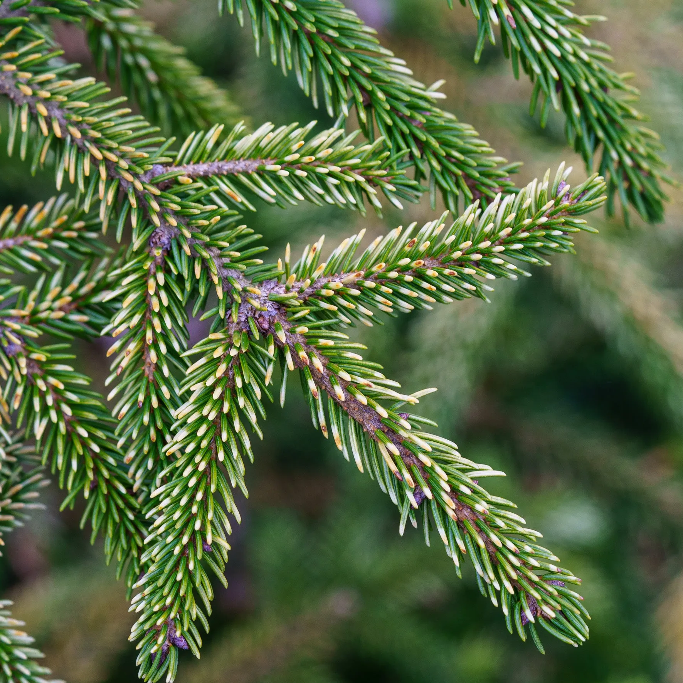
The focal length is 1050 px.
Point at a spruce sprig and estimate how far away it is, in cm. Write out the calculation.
Pixel: (155, 72)
Opposite edges: (83, 10), (232, 124)
Apparent size = sqrt((232 - 83)^2 + (124 - 10)^2) = 188 px
Actual size: about 4.8 cm
Depth = focal length * actual size / apparent size = 1050 * 4.8 / 188 = 26.8 cm
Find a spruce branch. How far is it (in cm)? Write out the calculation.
Pixel: (349, 418)
Opposite edges: (132, 631), (598, 177)
Apparent size = sqrt((598 - 132)^2 + (631 - 177)^2) = 651 px
Actual size: about 13.0 cm
Depth = focal length * actual size / apparent size = 1050 * 13.0 / 651 = 21.0 cm
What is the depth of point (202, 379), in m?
0.211
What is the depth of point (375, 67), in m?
0.232
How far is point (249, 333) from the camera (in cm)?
21.4
